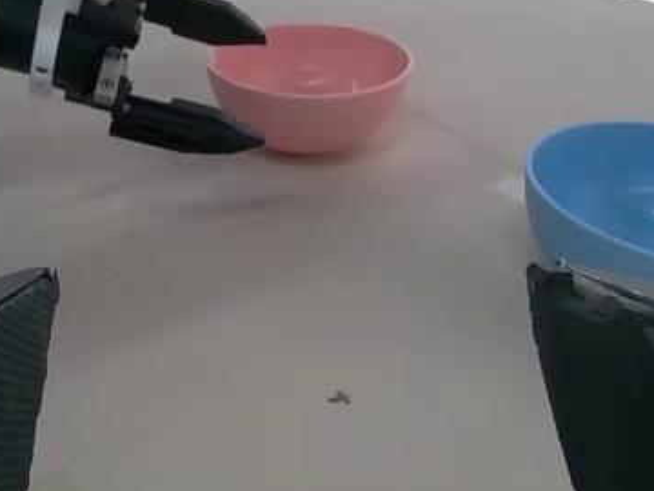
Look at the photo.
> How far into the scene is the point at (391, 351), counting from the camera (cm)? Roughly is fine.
Around 32 cm
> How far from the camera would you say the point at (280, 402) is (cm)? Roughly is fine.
Around 29 cm
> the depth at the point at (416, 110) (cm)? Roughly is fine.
Around 52 cm
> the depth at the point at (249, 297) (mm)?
Around 337 mm
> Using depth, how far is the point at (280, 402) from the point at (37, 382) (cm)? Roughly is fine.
Around 21 cm
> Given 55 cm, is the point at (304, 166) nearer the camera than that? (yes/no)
Yes
